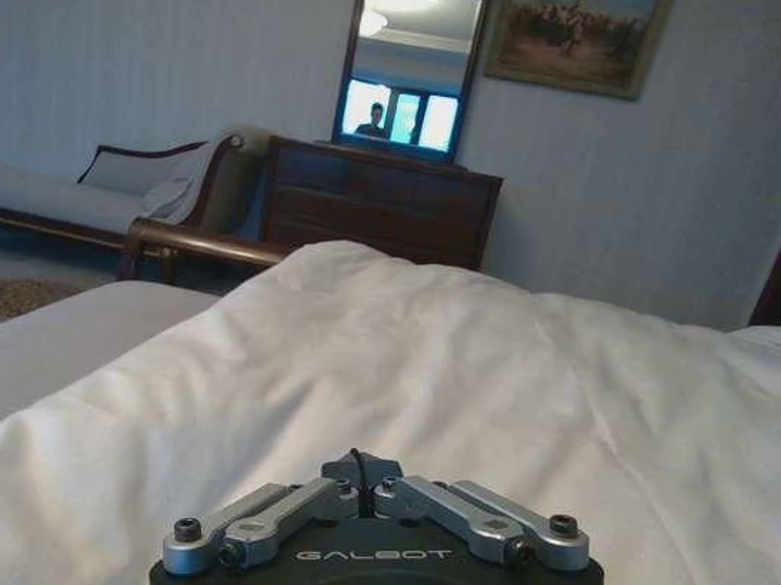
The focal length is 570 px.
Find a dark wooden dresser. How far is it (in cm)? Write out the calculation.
Position in the image: (417, 211)
Edges: (266, 189), (490, 222)
Apparent span = √((490 − 266)² + (222 − 189)²) = 226 px
Physical span ≈ 112.5 cm
Distance from the camera = focal length × physical span / apparent span = 570 × 112.5 / 226 = 283.7 cm
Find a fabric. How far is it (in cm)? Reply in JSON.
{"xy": [624, 420], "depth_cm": 60.2}
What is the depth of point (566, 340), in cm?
88.0
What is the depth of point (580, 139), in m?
3.01
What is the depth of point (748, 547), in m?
0.41
